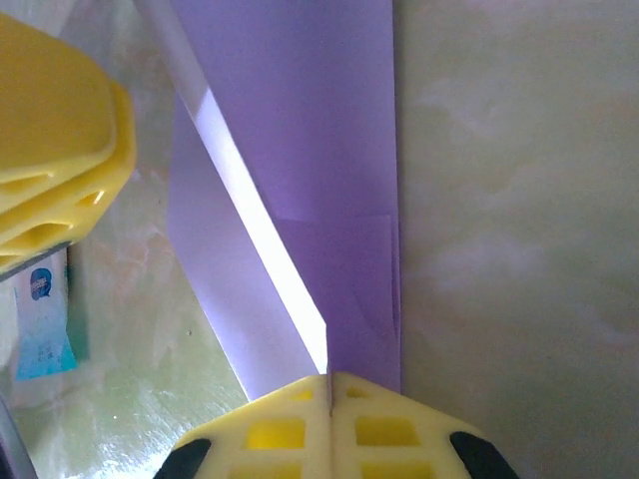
- Is the spot at (266, 41) or the spot at (589, 332) the nearer one?
- the spot at (589, 332)
- Which one's nearer, the spot at (532, 374) or the spot at (237, 305)?
- the spot at (532, 374)
- Using depth, how far is the spot at (346, 38) from the spot at (595, 296)? Use centimetres.
- 7.9cm
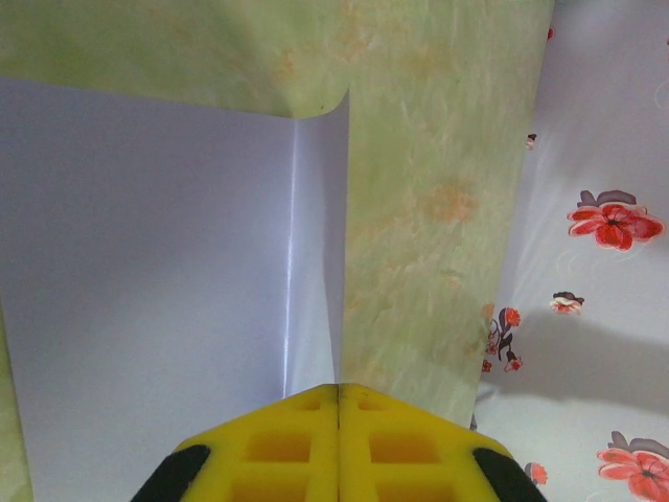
- Is the spot at (454, 205) or the spot at (317, 282) the nearer one?
- the spot at (317, 282)
- Which one's nearer, the spot at (528, 471) or the spot at (104, 479)?
- the spot at (104, 479)
- Using depth, how far is the spot at (88, 348) from the spot at (528, 471)? Use centimetres.
- 74.2cm
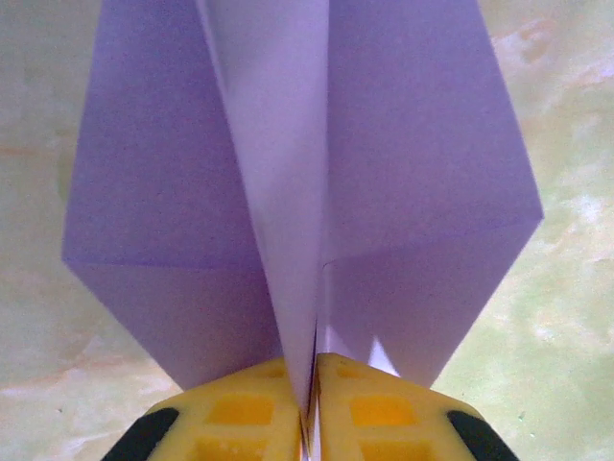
- Is the spot at (582, 307) or the spot at (82, 54) the nearer one?
- the spot at (82, 54)
- Which one's nearer, the spot at (129, 344) or the spot at (591, 382)?
- the spot at (129, 344)
- Using depth, how far is the spot at (591, 382) from the spot at (82, 54)? Use centimetres.
- 18.3cm
